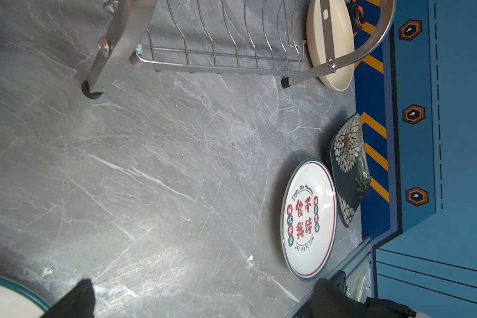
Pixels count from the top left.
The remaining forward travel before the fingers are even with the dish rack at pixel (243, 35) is 304 mm.
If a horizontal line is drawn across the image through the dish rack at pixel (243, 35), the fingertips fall below it.
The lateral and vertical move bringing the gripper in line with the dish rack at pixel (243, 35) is 60 mm to the right and 98 mm up.
